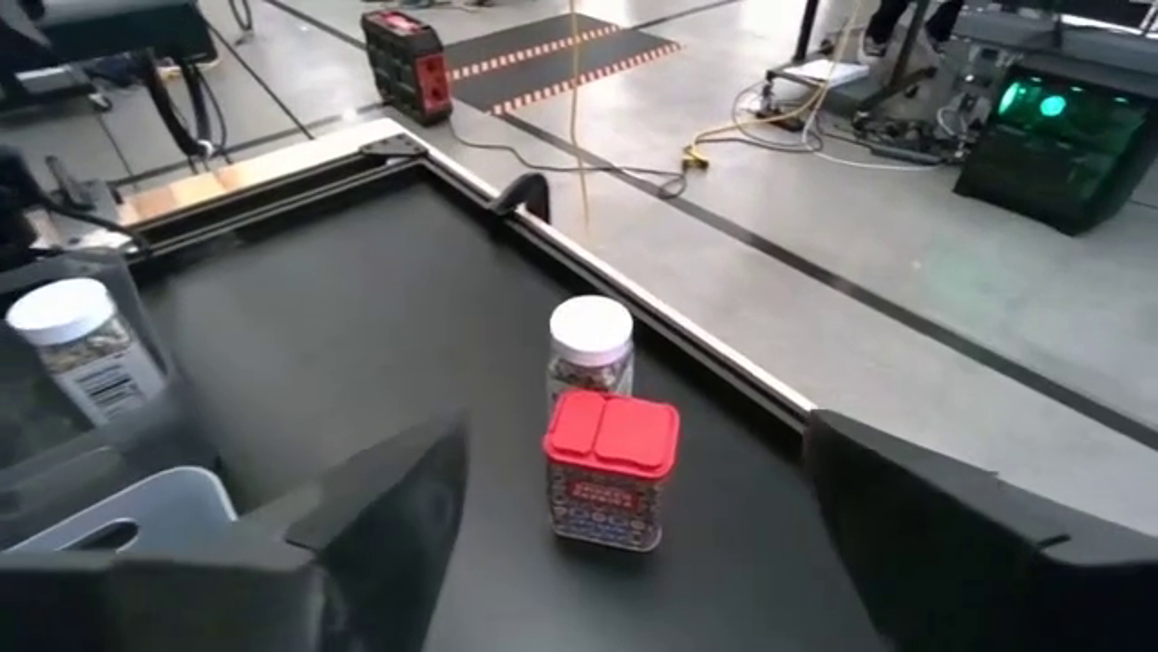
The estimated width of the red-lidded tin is 6.2 centimeters.
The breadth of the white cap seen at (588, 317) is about 4.6 centimeters.
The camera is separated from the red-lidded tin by 31.1 centimeters.
